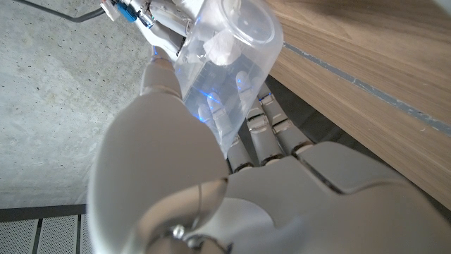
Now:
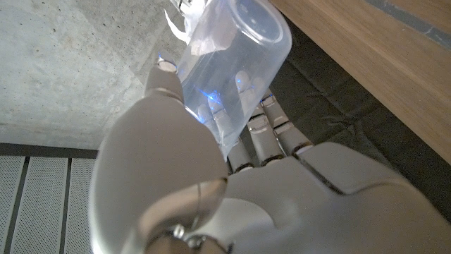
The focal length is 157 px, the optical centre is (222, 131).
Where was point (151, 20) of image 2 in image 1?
[135, 72]
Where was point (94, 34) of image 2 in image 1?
[79, 88]
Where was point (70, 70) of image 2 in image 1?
[50, 124]
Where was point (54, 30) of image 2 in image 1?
[38, 89]
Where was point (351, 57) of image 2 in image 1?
[310, 95]
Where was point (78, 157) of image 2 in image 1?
[51, 216]
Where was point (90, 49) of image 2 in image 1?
[74, 103]
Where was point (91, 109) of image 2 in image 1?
[71, 160]
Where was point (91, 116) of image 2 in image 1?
[70, 168]
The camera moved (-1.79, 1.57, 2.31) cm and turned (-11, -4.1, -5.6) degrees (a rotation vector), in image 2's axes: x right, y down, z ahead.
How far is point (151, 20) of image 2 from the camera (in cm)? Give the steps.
Same point in image 1: (135, 72)
Lens distortion: small, but non-square pixels can throw off triangulation
Estimated depth ≈ 78.0 cm
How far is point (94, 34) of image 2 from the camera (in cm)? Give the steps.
Same point in image 1: (79, 88)
Lens distortion: small, but non-square pixels can throw off triangulation
Estimated depth ≈ 73.4 cm
